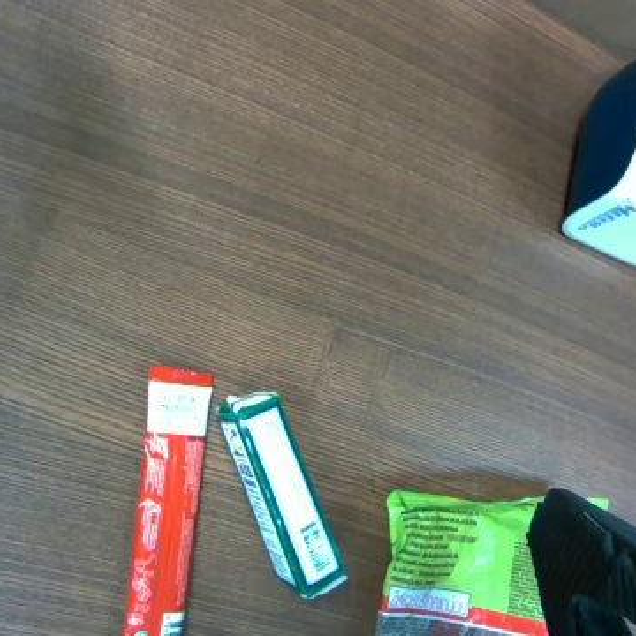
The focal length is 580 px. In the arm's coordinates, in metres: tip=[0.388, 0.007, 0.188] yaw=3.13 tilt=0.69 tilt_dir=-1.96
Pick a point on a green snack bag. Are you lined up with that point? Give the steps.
Green snack bag: at (458, 589)
Going straight down, the gripper lands at: (131, 454)
Offset right in the image ≈ 0.173 m
Offset up in the image ≈ -0.071 m
Image right, in the arm's axes = (cos(yaw), sin(yaw)) = (cos(3.13), sin(3.13)) = (-1.000, 0.012)
Image up, in the arm's axes = (-sin(yaw), cos(yaw)) = (-0.012, -1.000)
Move = offset right * image right + offset up * image up = 0.173 * (-1.000, 0.012) + (-0.071) * (-0.012, -1.000) = (-0.172, 0.073) m
Target = tip + move = (0.388, 0.007) + (-0.172, 0.073) = (0.216, 0.080) m
Distance to move = sqrt((-0.172)^2 + 0.073^2) = 0.187 m
Lined up (within 0.02 m)? 0.187 >= 0.02, so no
